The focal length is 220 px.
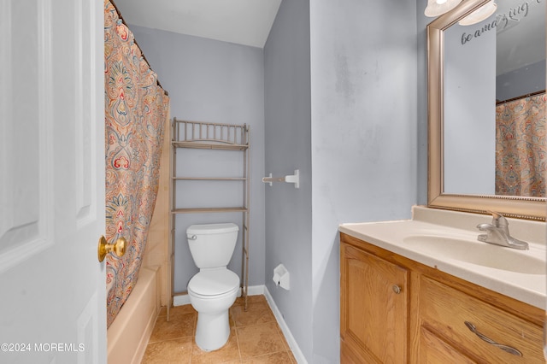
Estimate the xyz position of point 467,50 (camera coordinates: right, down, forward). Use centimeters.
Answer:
(103, -70, 119)

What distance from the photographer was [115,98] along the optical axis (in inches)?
40.9

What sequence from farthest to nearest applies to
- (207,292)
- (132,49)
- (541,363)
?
(207,292)
(132,49)
(541,363)

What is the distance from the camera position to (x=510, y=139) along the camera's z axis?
3.46 ft

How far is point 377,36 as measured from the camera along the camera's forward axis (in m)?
1.33

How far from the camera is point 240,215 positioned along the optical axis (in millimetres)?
2178

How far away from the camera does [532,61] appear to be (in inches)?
38.5

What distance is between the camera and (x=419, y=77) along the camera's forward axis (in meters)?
1.39

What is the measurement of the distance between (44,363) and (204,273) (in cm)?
148

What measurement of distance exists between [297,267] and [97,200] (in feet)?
3.71

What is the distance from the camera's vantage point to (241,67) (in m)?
2.21

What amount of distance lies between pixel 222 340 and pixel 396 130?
5.89 feet

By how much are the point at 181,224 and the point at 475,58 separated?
2.34 metres

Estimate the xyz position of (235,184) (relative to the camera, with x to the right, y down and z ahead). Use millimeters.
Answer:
(-372, 29, 2186)

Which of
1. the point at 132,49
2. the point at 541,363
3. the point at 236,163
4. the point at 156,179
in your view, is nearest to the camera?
the point at 541,363

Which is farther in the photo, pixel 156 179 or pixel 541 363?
pixel 156 179

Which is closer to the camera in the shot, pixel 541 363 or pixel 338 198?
pixel 541 363

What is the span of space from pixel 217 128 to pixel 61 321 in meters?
1.90

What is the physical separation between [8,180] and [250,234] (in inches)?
78.4

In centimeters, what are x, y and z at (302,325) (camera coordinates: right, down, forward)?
(17, 87, 136)

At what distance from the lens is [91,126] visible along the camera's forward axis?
59 cm

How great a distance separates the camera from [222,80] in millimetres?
2158

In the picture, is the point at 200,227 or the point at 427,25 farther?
the point at 200,227
